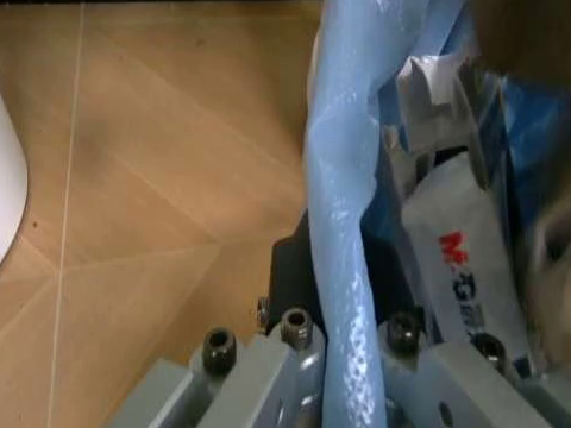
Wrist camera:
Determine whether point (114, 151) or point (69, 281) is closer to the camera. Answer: Point (69, 281).
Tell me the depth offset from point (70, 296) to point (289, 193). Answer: 11.8 centimetres.
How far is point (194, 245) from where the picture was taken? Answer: 52.8 centimetres.
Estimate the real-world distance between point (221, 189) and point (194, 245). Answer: 8.3 centimetres.
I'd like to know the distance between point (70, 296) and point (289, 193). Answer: 31.1 centimetres.
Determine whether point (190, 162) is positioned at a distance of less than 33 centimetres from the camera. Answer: No.
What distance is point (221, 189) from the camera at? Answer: 57.7 centimetres.
